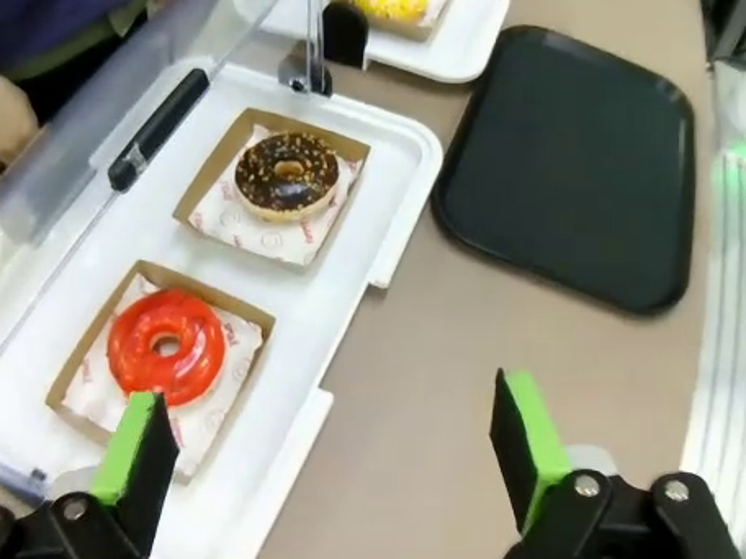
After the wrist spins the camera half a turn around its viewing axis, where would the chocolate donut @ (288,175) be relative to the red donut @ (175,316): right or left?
left
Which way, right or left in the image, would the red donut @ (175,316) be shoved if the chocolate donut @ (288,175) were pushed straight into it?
left
